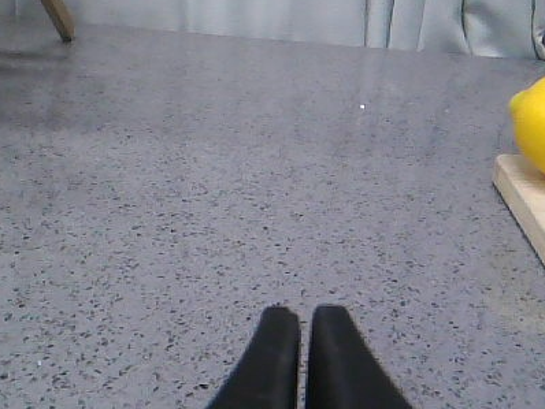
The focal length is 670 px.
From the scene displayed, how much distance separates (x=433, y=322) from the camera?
0.300 m

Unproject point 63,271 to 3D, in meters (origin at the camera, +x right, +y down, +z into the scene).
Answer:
(-0.096, 0.031, 0.321)

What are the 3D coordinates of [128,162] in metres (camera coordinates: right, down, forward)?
(-0.091, -0.027, 0.431)

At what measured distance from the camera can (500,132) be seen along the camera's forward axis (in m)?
0.524

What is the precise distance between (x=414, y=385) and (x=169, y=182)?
0.203 metres

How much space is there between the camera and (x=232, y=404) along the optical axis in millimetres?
84

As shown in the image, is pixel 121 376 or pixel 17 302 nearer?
pixel 121 376

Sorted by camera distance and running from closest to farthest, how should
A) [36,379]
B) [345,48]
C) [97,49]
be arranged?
1. [36,379]
2. [97,49]
3. [345,48]

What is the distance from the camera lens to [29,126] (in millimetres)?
471

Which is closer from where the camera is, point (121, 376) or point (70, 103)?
point (121, 376)

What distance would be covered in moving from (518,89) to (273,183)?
322mm

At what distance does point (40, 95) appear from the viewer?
0.527m

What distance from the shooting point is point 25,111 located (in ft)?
1.619

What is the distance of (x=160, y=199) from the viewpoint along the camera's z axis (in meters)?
0.389

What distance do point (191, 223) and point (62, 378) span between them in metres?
0.123

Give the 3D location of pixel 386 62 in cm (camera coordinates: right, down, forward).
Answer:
(11.6, -14.5, 67.4)

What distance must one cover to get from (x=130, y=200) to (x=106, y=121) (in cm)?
12.4

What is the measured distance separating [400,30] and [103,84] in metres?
0.335

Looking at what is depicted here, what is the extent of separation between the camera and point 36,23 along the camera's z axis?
2.308 ft

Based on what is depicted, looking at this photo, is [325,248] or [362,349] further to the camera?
[325,248]

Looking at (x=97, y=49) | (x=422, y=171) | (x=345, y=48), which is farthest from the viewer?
(x=345, y=48)

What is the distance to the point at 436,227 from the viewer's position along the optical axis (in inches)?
14.80

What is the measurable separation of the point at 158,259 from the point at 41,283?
0.053 m
